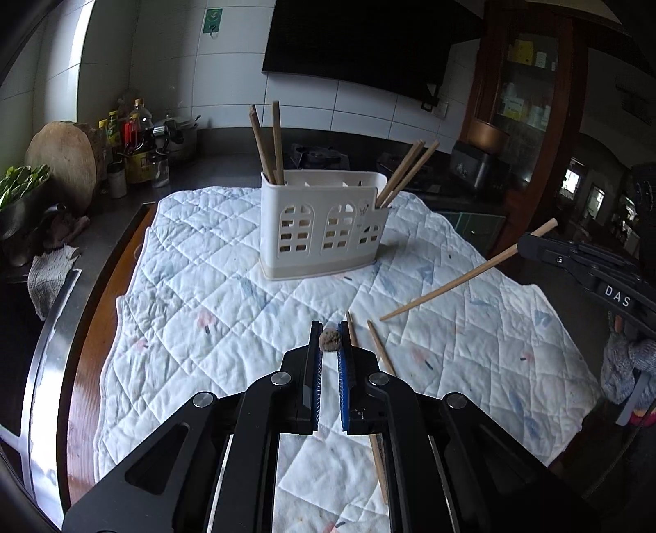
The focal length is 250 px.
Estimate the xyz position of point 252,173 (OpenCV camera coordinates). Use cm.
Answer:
(-26.6, -31.3, 79.4)

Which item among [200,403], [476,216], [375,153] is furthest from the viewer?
[375,153]

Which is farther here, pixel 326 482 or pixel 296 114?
pixel 296 114

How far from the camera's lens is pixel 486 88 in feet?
3.324

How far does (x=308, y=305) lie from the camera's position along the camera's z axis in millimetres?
332

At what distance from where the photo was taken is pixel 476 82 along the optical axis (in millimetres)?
1048

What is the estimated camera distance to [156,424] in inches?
6.44

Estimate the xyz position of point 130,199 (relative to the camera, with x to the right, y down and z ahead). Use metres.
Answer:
(-0.581, -0.189, 0.544)

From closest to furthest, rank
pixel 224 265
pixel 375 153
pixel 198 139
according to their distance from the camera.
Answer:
pixel 224 265 < pixel 198 139 < pixel 375 153

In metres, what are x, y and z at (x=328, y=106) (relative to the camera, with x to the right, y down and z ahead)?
(-0.011, -0.742, 1.022)

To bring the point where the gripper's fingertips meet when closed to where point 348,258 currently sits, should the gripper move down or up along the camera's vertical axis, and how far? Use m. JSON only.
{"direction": "up", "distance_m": 0.045}

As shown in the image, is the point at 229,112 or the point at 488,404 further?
the point at 229,112

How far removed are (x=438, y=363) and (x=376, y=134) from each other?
3.960ft

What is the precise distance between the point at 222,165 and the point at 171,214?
0.465m

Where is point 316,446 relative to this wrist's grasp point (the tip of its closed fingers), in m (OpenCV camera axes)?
(-0.013, 0.131, 0.057)

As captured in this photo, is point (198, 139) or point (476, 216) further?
point (476, 216)

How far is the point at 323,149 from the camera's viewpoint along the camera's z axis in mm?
975

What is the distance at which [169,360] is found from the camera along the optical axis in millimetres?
226

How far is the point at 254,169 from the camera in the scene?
83.7 cm

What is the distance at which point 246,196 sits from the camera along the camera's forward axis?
0.579 m

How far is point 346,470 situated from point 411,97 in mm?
1388

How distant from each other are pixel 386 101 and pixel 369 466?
4.502 feet

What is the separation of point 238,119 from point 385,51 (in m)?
0.741

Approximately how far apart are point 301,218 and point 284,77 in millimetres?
963

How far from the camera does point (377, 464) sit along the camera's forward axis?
17.5 centimetres

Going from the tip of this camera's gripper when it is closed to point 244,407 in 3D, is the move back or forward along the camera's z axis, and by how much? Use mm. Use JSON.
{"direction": "back", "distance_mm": 70}

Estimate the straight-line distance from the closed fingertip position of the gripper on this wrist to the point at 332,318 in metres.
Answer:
0.195
